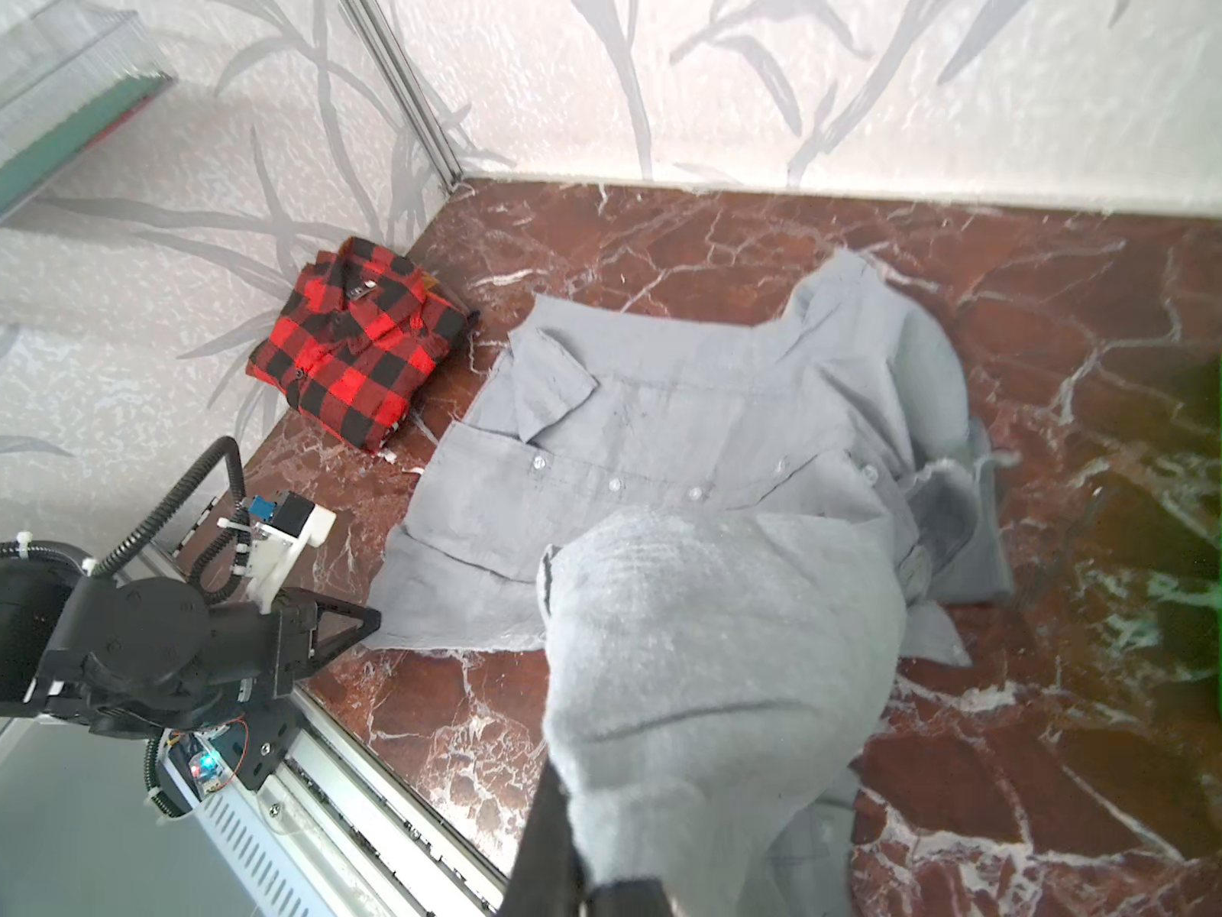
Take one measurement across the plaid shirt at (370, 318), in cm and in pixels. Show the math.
True span: about 22.0 cm
Opposite edges: (305, 413), (410, 260)
Span in the image = sqrt((410 - 305)^2 + (413 - 260)^2) = 186 px
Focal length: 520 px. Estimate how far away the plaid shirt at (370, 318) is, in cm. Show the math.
Depth = focal length * true span / span in the image = 520 * 22.0 / 186 = 61.5 cm
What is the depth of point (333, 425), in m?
0.61
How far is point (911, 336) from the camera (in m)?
0.43
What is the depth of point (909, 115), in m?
0.53
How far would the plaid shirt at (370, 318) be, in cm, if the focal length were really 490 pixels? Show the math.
Depth = focal length * true span / span in the image = 490 * 22.0 / 186 = 58.0 cm
